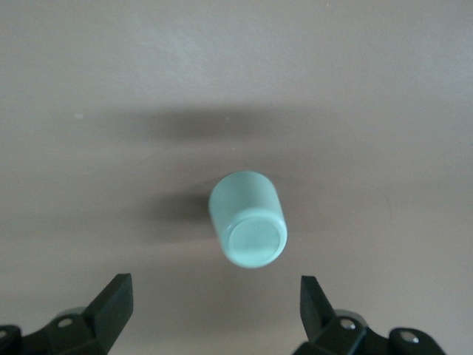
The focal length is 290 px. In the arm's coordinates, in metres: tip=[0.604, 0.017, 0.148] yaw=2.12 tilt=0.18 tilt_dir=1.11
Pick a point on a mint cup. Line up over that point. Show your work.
Mint cup: pixel (247, 219)
Where the gripper would land: (214, 210)
Offset right in the picture ≈ 0.026 m
Offset up in the picture ≈ 0.008 m, ignoring height (the point only appears below the landing spot because of the viewpoint)
Picture right, in the arm's axes = (cos(yaw), sin(yaw)) = (cos(2.12), sin(2.12)) = (-0.522, 0.853)
Picture up, in the arm's axes = (-sin(yaw), cos(yaw)) = (-0.853, -0.522)
Move = offset right * picture right + offset up * picture up = 0.026 * (-0.522, 0.853) + 0.008 * (-0.853, -0.522) = (-0.020, 0.018) m
New position = tip + move = (0.604, 0.017) + (-0.020, 0.018) = (0.584, 0.035) m
Length of the move = sqrt((-0.020)^2 + 0.018^2) = 0.027 m
Lined up to begin with (within 0.02 m)? 0.027 >= 0.02, so no
